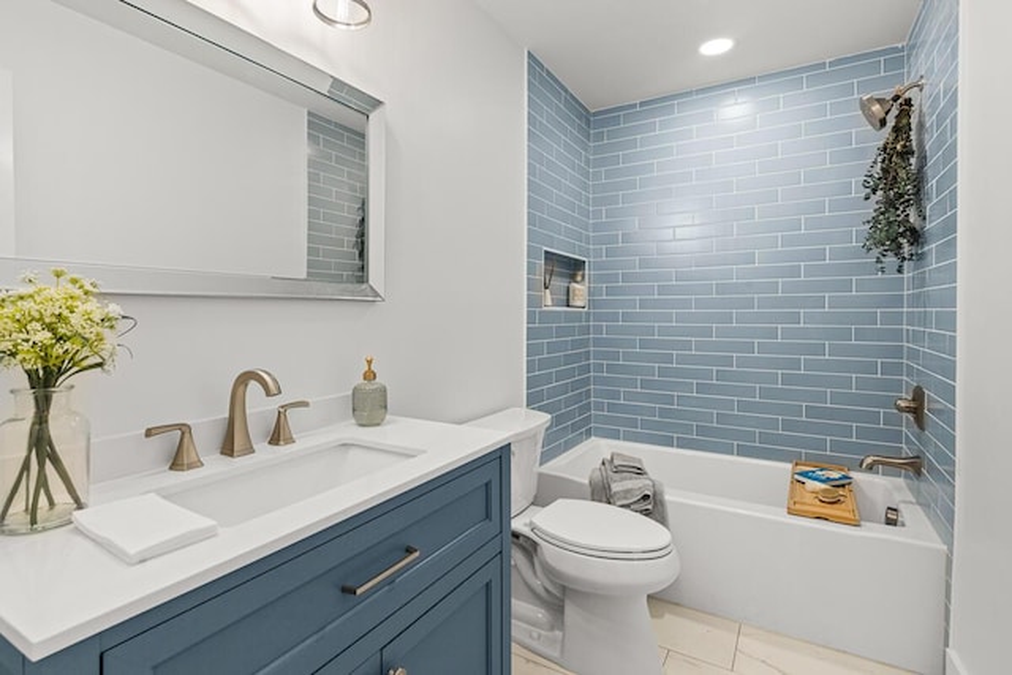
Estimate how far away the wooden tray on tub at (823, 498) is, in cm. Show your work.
Opposite edges: (787, 496), (856, 496)
Physical size ~ 28.7 cm
Size in the image = 856 - 787 = 69 px
Focal length ~ 530 px
Depth = focal length * physical size / size in the image = 530 * 28.7 / 69 = 220.4 cm
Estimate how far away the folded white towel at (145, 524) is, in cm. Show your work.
Opposite edges: (73, 516), (218, 528)
Physical size ~ 21.0 cm
Size in the image = sqrt((218 - 73)**2 + (528 - 516)**2) = 145 px
Depth = focal length * physical size / size in the image = 530 * 21.0 / 145 = 76.8 cm
